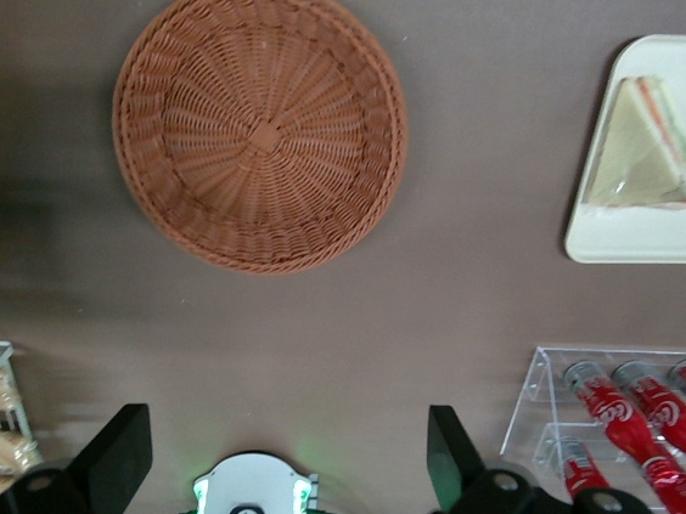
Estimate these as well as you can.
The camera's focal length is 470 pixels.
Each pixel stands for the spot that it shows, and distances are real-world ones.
| the spot at x=449, y=374 to the spot at x=477, y=241 dist | 216 millimetres. |
| the spot at x=464, y=65 to the spot at x=229, y=478 dist | 644 millimetres. |
| the spot at x=73, y=205 to the spot at x=156, y=37 dist | 232 millimetres. |
| viewer distance to the spot at x=464, y=65 | 506 millimetres. |
| measured depth of the spot at x=229, y=478 | 698 millimetres. |
